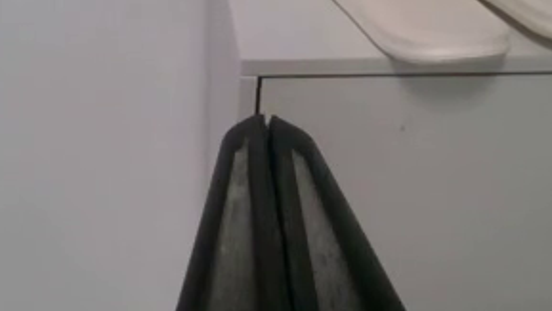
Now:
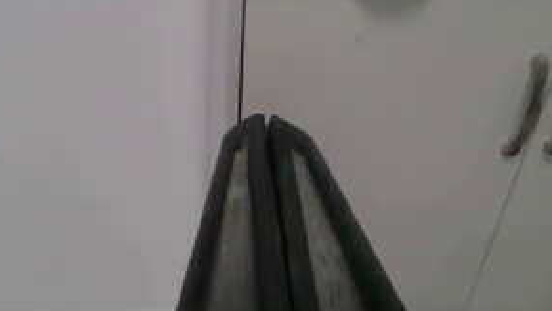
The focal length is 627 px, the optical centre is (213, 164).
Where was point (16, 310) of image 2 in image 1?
out of view
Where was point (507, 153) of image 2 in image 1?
out of view
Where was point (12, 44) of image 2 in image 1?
out of view
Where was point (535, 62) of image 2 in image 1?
out of view
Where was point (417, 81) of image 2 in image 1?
[473, 176]
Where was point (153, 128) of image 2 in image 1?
[145, 185]
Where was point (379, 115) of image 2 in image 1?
[423, 216]
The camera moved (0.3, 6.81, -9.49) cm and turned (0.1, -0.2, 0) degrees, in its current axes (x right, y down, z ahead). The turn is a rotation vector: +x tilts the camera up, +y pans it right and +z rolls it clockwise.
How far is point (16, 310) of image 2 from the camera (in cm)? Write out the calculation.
Match in image 1: out of view, so can't triangulate
Depth ≈ 93.7 cm
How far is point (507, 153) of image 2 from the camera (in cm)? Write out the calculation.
Match in image 1: out of view, so can't triangulate
Depth ≈ 49.3 cm
